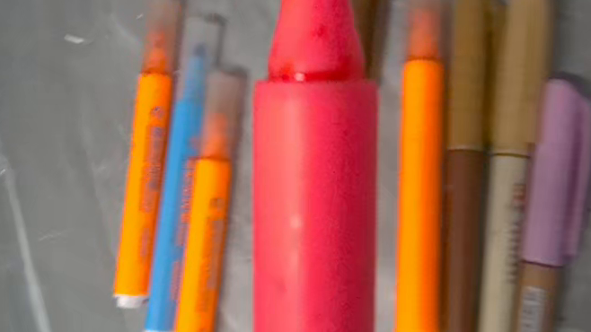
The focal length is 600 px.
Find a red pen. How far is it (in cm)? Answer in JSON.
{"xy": [318, 90], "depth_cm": 6.8}
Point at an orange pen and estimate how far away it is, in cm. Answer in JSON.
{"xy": [145, 176], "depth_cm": 26.8}
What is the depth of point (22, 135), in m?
0.319
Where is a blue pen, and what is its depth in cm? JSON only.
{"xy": [205, 34], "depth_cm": 27.2}
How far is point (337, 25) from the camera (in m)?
0.071
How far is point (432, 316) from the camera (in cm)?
20.9
